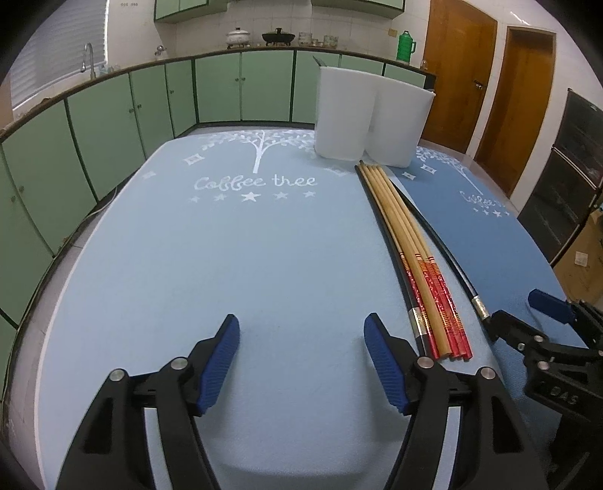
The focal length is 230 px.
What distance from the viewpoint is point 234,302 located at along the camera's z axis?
13.9 centimetres

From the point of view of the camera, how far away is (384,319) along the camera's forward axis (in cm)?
13.7

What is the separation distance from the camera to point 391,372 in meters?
0.078

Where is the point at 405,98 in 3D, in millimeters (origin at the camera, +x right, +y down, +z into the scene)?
(126, -190, 211)

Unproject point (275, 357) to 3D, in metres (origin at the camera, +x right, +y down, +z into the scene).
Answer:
(-0.014, 0.056, 0.118)

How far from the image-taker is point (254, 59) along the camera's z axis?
138.6 centimetres

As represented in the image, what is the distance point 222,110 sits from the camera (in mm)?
1763

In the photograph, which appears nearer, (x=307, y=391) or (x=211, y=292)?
(x=307, y=391)

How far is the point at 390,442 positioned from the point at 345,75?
317mm

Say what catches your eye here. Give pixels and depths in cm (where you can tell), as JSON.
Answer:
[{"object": "dark cabinet", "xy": [573, 170]}, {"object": "light blue mat", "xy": [226, 264], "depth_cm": 15.8}]

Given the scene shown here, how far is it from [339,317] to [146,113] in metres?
1.771

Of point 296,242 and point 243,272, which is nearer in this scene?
point 243,272

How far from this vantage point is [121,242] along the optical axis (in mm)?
164

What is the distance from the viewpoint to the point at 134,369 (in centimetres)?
9.9

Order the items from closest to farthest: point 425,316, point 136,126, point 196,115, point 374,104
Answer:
point 425,316
point 374,104
point 136,126
point 196,115

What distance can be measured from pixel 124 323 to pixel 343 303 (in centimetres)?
15.0

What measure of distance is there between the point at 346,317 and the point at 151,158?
0.345 meters

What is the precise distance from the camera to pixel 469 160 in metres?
2.034
